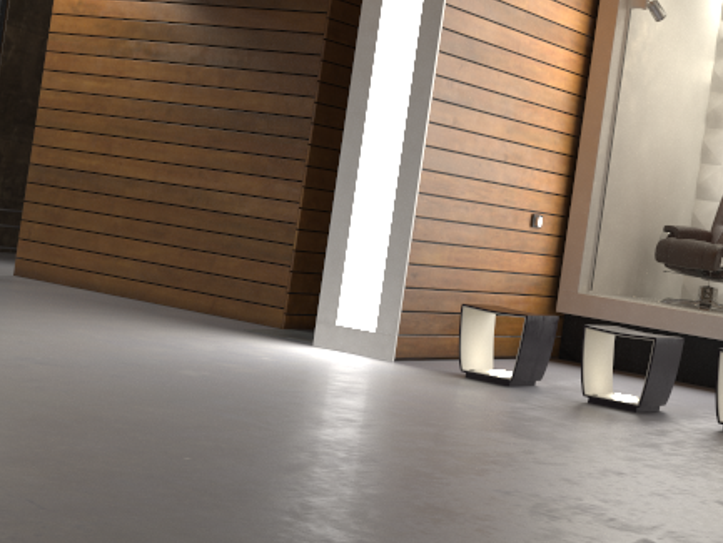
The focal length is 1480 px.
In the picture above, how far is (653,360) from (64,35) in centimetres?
532

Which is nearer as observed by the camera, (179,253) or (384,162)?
(384,162)

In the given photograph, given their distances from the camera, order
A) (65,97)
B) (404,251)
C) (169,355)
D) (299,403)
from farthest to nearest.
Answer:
(65,97) > (404,251) > (169,355) > (299,403)

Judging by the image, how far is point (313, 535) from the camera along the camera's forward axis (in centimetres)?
383

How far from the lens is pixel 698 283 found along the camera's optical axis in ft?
35.7

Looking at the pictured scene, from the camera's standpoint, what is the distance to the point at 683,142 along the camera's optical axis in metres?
10.6

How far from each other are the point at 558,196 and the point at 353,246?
1.74 metres

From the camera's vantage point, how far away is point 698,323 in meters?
9.11

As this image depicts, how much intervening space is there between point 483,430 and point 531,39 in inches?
145

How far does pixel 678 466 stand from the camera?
574 centimetres

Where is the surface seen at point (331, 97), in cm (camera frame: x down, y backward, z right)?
(-111, -947, -19)

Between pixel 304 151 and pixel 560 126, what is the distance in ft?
5.40

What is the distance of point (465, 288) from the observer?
29.0 ft

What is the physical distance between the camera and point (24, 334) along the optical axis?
7.38 m

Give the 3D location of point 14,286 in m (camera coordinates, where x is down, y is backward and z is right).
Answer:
(0.09, -9.99, -2.23)

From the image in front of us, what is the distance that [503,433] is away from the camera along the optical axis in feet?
19.9

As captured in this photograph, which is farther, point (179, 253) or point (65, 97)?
point (65, 97)

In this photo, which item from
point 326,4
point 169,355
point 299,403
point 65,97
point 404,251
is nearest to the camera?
point 299,403

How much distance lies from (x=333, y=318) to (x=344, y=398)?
2.07 meters

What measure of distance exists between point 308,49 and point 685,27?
285cm

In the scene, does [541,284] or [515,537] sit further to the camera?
[541,284]

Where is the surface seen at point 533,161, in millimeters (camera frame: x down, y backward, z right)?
(-695, -9278, 1083)

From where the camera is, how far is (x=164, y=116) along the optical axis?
10.1 meters
